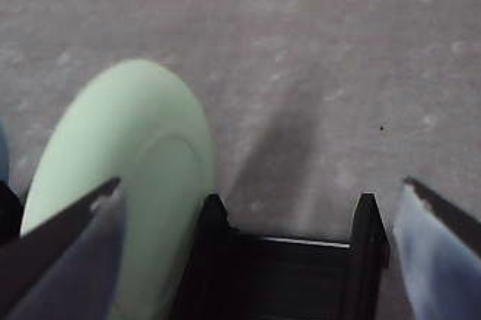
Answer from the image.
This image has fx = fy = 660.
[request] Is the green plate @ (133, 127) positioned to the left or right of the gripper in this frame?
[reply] left
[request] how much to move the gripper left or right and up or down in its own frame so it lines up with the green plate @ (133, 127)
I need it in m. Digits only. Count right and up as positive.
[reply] (-0.072, -0.091)
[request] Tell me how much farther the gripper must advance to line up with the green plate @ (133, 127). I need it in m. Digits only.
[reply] 0.215
